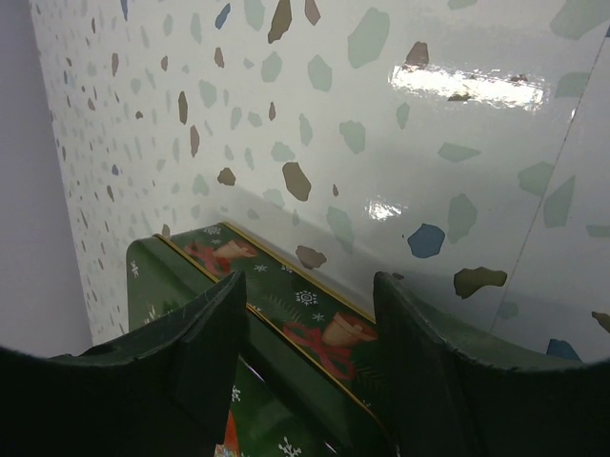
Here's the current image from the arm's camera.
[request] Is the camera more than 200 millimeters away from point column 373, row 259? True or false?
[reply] False
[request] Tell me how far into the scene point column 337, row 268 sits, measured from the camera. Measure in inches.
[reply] ~6.8 inches
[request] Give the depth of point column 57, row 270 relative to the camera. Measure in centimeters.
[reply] ~63.7 centimeters
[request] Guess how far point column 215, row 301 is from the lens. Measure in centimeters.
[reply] ~10.7 centimeters
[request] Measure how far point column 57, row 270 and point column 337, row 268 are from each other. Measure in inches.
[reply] ~25.5 inches
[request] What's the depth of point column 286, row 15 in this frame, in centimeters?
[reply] ~15.9 centimeters
